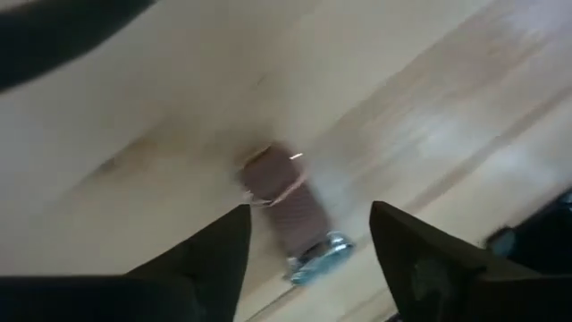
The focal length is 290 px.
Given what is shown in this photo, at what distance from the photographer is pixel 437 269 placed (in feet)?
0.22

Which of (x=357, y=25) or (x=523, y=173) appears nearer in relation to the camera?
(x=357, y=25)

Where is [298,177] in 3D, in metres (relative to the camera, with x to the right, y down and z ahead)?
(0.004, 0.005, 0.115)

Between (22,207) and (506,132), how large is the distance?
0.27m

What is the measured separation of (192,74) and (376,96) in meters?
0.08

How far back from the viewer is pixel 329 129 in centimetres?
13.6

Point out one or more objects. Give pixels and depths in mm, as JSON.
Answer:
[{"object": "watch", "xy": [288, 213], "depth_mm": 123}]

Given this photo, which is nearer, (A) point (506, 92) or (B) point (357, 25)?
(B) point (357, 25)

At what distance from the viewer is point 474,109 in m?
0.17

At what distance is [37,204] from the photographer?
0.332ft

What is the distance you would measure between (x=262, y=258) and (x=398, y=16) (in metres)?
0.14

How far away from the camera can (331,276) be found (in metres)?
0.21

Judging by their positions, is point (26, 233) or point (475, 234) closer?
point (26, 233)

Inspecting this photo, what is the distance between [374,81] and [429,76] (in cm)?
3.3

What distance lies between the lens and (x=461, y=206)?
229mm

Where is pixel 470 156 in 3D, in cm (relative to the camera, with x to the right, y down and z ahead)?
(12.5, -0.5, 19.7)

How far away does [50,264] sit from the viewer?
115 mm

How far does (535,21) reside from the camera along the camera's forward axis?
0.499ft
